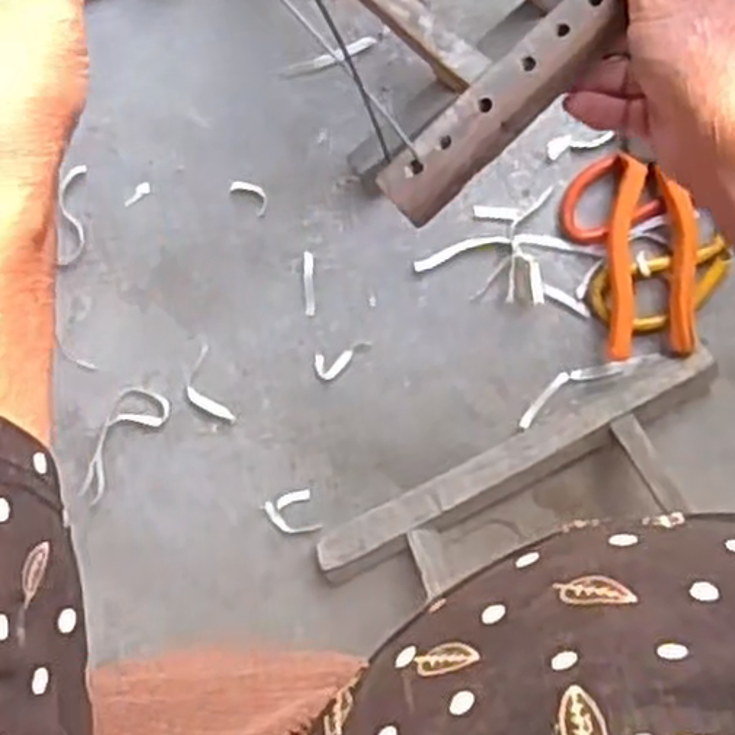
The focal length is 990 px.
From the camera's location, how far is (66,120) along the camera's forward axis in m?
0.331

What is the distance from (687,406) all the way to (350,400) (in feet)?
0.752

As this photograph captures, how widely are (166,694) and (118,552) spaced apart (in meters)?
0.324

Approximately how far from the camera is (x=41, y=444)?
0.318 metres

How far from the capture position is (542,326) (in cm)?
67.8

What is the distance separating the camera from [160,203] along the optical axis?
65.0 cm

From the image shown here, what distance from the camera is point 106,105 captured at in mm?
627

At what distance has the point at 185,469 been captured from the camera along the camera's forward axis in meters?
0.694

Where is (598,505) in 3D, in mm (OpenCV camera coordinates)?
(157, 90, 706)

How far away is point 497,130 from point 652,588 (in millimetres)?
228

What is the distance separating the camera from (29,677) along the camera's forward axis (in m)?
0.291

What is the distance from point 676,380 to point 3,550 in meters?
0.486

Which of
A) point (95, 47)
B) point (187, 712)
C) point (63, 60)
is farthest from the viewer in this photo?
point (95, 47)

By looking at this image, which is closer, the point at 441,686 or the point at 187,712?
the point at 441,686

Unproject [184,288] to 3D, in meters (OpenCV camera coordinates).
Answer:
(-0.125, -0.055, 0.667)

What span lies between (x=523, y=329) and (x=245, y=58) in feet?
0.852

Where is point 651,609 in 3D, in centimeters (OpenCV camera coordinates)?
(7.6, 6.3, 28.3)

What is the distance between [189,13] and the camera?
24.28 inches

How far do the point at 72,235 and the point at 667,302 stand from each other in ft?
1.305

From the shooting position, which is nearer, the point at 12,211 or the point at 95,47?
the point at 12,211

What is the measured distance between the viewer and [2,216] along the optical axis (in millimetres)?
307

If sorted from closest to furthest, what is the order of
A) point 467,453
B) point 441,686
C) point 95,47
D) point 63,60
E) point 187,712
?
point 441,686, point 63,60, point 187,712, point 95,47, point 467,453

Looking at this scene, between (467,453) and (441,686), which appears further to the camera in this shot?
(467,453)
